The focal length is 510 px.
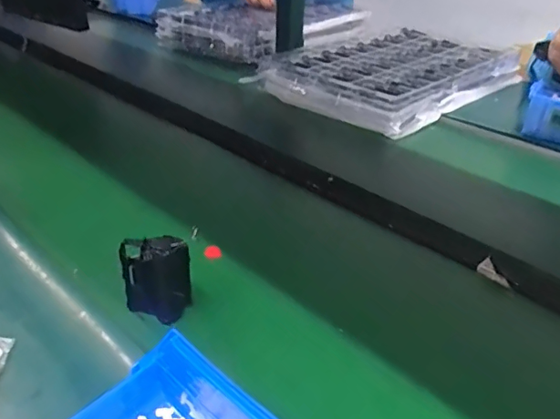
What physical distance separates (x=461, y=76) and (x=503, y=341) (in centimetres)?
56.9

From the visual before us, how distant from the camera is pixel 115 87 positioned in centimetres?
105.6

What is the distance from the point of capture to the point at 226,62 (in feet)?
3.662

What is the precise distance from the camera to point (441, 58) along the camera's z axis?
1.016 metres

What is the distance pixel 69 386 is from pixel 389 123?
582 mm

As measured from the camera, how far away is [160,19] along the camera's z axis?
125.2cm

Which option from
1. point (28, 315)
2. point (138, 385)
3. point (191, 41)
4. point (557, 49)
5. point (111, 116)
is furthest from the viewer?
point (191, 41)

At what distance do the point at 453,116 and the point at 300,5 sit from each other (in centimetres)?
38.7

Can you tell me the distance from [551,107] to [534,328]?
0.399 meters

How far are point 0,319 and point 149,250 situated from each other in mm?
138

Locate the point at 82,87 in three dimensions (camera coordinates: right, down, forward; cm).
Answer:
(-40.7, -25.1, 105.7)

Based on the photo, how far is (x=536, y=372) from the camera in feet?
1.660

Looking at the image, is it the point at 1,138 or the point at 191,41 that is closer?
the point at 1,138

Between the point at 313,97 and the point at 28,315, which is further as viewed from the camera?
the point at 313,97

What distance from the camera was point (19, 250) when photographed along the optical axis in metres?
0.497

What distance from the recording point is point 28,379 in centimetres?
37.8

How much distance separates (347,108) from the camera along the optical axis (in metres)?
0.832

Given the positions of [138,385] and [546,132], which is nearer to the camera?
[138,385]

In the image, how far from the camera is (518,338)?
1.683ft

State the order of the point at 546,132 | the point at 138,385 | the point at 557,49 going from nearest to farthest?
the point at 138,385 → the point at 546,132 → the point at 557,49

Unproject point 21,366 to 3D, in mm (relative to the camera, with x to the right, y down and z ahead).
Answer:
(-197, 120, 390)

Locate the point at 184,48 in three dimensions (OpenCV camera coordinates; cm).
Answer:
(-22.3, -37.6, 119.8)

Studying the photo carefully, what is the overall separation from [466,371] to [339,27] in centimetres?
94.4
